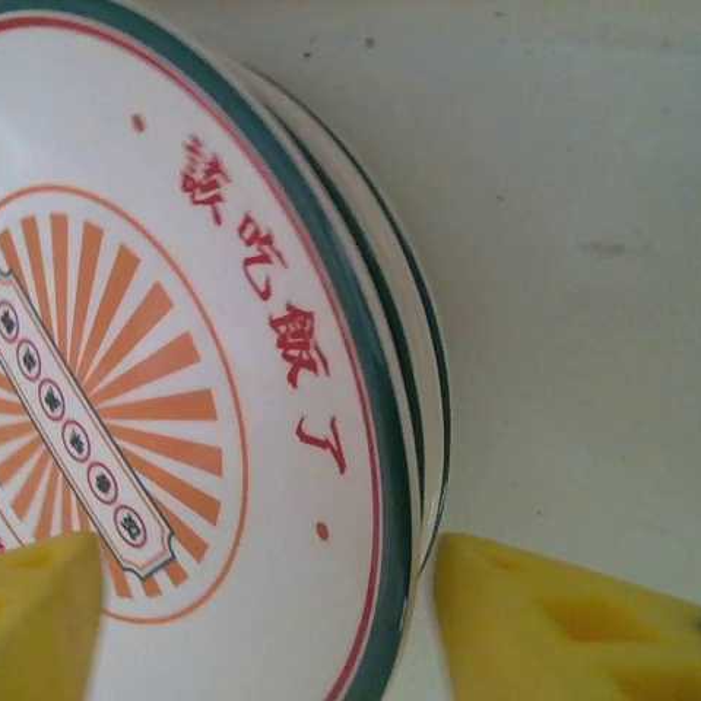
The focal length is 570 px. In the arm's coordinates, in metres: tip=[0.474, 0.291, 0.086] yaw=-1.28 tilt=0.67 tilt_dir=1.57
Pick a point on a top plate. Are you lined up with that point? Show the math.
Top plate: at (116, 365)
Spot straight below the gripper: (311, 526)
Gap right in the image ≈ -0.054 m
Gap up in the image ≈ 0.019 m
Image right, in the arm's axes = (cos(yaw), sin(yaw)) = (cos(-1.28), sin(-1.28)) = (0.287, -0.958)
Image up, in the arm's axes = (-sin(yaw), cos(yaw)) = (0.958, 0.287)
Move = gap right × image right + gap up × image up = -0.054 × (0.287, -0.958) + 0.019 × (0.958, 0.287) = (0.003, 0.057) m
Target = tip + move = (0.474, 0.291) + (0.003, 0.057) = (0.477, 0.348) m
Distance to move = √(0.003² + 0.057²) = 0.057 m
Lined up (within 0.02 m)? 0.057 ≥ 0.02, so no
